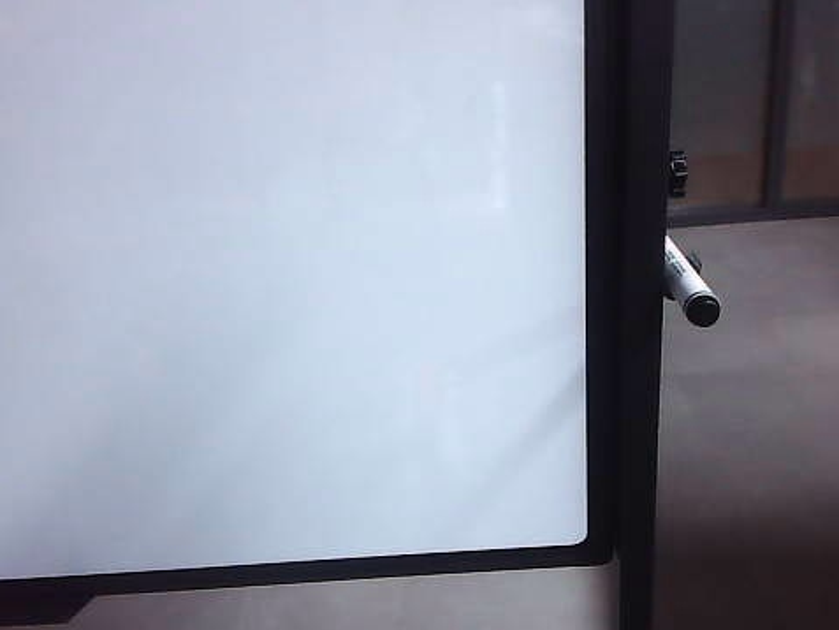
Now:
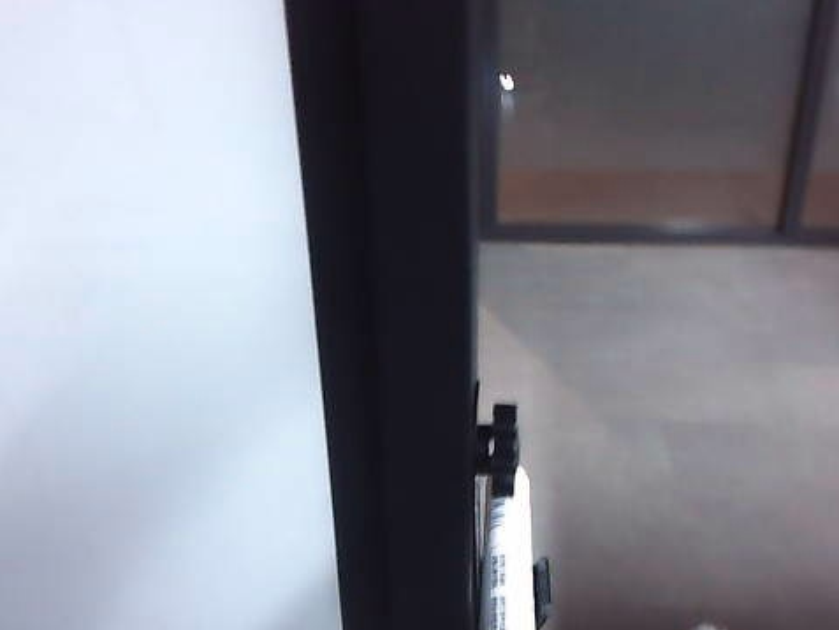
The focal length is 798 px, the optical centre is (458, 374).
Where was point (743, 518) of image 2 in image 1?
[760, 444]
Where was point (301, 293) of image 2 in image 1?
[583, 85]
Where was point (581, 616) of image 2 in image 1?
hidden
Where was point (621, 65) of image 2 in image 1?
hidden
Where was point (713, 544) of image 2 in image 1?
[736, 467]
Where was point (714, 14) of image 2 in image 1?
[685, 13]
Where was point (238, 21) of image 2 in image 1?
out of view
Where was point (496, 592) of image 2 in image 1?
[673, 260]
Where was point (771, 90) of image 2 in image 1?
[742, 78]
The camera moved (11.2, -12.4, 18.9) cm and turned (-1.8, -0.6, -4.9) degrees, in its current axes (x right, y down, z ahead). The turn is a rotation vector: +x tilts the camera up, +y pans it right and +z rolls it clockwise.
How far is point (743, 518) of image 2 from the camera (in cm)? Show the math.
Same point in image 1: (760, 444)
Lens distortion: small
With the camera's turn undone = (760, 444) rotated by (1.8, 0.6, 4.9) degrees = (763, 445)
Disparity in y = 445 - 518 = -73 px
Pixels from centre = 445 - 374 = 71 px
Depth = (focal length * move down - pixels from centre * move ahead) / disparity = (798 * (-12.4) - 71 * 18.9) / (-73) = (-9895.2 - 1341.9) / (-73) = -11237.1 / (-73) = 153.9 cm
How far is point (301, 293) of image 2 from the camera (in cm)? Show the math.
Same point in image 1: (583, 85)
Lens distortion: small
With the camera's turn undone = (583, 85) rotated by (1.8, 0.6, 4.9) degrees = (619, 68)
Disparity in x = 619 - 301 = 318 px
Pixels from centre = 619 - 458 = 161 px
Depth = (focal length * move right - pixels from centre * move ahead) / disparity = (798 * 11.2 - 161 * 18.9) / 318 = (8937.6 - 3042.9) / 318 = 5894.7 / 318 = 18.5 cm
